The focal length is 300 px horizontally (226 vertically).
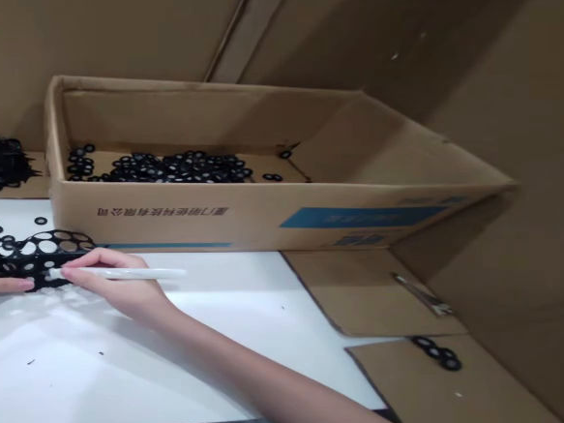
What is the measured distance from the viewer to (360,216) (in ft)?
1.560

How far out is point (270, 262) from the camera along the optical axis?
49.0 centimetres

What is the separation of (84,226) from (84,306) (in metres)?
0.122

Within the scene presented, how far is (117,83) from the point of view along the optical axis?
44.8cm

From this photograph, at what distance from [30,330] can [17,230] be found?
0.191 m

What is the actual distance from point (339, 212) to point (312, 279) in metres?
0.121

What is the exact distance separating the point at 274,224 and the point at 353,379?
0.765 ft

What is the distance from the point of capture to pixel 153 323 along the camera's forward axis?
247mm

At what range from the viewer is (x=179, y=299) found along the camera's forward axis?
36.2cm

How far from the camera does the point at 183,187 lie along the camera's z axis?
0.314 metres

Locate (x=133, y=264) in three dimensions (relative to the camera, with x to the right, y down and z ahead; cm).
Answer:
(-11.7, 6.0, 26.9)

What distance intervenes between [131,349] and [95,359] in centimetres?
4.1

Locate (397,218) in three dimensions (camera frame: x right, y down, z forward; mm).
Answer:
(120, 18, 512)

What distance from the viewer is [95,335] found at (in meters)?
0.259

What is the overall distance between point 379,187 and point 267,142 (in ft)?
1.022

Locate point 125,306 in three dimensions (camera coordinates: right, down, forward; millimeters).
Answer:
(-114, 107, 241)

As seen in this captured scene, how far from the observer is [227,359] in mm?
266

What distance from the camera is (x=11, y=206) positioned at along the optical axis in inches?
13.41
